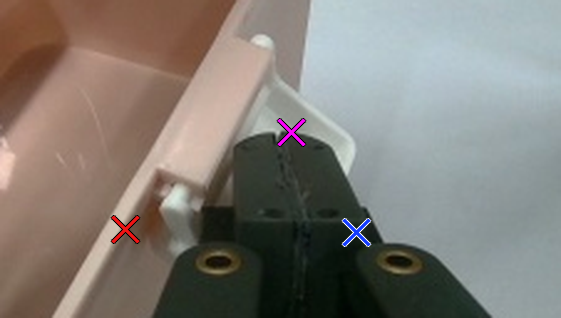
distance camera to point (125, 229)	8 cm
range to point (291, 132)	10 cm
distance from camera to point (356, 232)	8 cm
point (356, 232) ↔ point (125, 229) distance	3 cm
